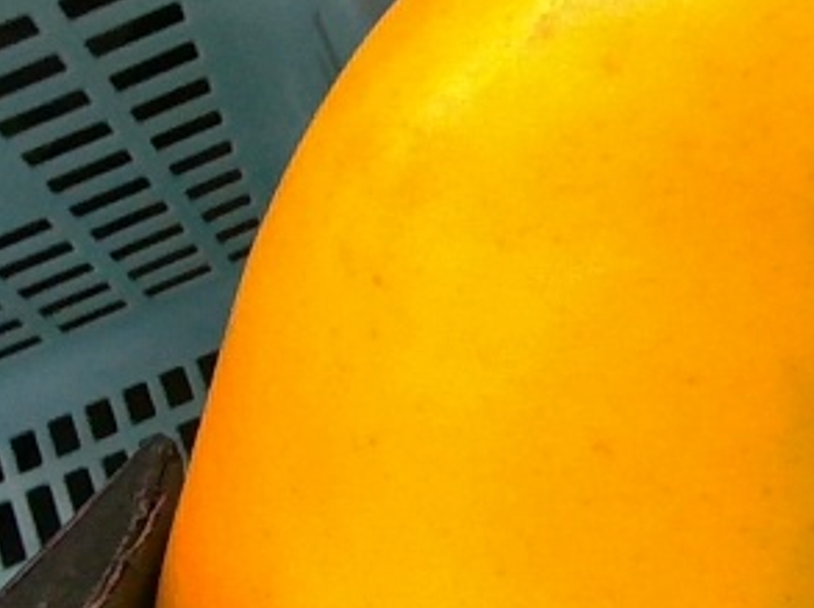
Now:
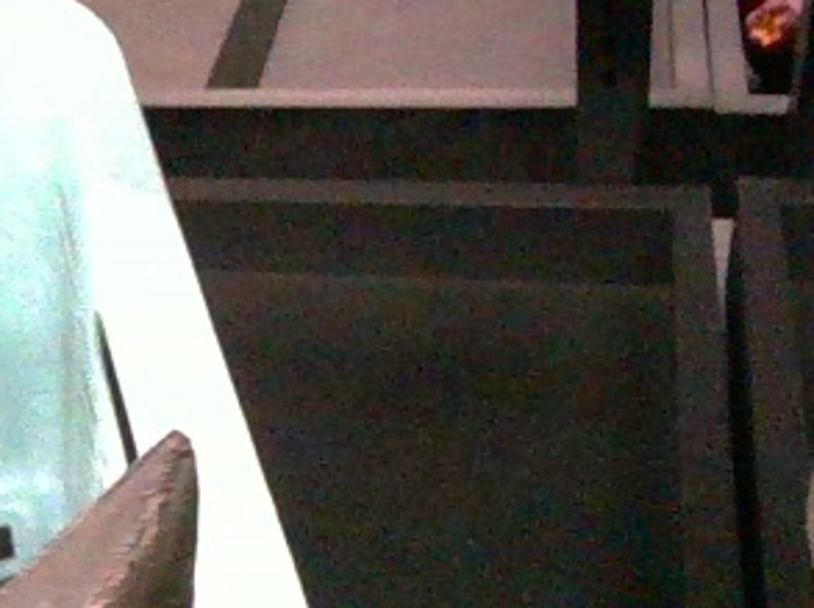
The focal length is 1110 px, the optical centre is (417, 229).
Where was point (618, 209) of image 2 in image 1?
out of view
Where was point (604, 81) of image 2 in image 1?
out of view
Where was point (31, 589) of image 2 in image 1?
on the gripper
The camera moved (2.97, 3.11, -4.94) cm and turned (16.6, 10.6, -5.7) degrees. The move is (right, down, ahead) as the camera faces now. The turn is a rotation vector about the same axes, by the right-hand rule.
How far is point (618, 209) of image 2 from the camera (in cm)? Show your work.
In image 1: out of view, so can't triangulate
Depth ≈ 74.3 cm
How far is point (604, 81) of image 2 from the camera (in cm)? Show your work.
In image 1: out of view, so can't triangulate
Depth ≈ 74.9 cm
